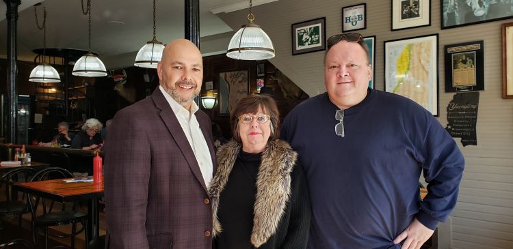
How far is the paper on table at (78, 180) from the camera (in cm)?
362.7
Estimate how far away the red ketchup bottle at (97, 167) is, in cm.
346.3
